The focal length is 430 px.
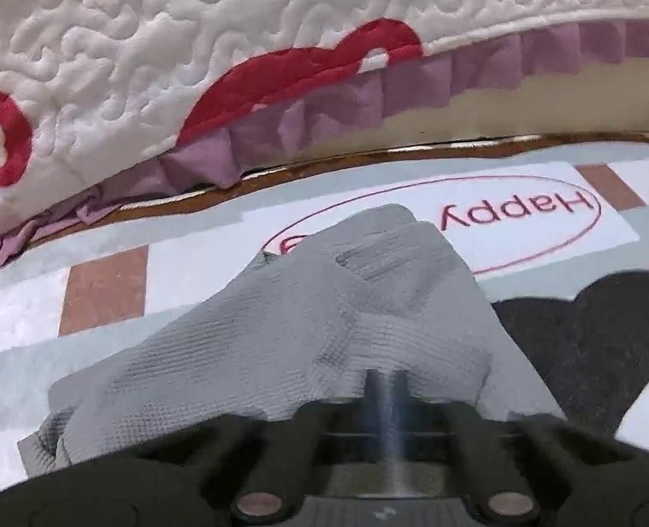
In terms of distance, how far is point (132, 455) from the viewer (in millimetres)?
73

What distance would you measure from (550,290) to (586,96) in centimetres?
23.1

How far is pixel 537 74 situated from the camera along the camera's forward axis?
1.030ft

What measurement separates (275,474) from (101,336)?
21.9 cm

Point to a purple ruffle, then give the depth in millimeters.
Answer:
[303, 121], 315 millimeters

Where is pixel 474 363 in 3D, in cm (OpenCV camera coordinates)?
(6.1, 4.1, 16.5)

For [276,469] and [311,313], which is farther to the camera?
[311,313]

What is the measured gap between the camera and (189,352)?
175 mm

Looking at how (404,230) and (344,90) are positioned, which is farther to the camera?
(344,90)

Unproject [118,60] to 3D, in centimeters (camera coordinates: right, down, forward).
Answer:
(-14.6, -13.9, 24.7)

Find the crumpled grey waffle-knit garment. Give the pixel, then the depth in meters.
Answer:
[321,322], 0.180 meters

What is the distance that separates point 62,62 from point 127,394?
230 mm

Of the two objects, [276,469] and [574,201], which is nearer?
[276,469]

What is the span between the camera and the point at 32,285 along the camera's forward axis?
0.915 ft

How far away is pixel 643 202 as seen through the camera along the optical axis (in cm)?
30.5

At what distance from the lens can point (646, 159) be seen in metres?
0.353

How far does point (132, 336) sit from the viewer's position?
0.243 meters

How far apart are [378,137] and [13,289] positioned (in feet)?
1.066

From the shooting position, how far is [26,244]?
1.021 feet
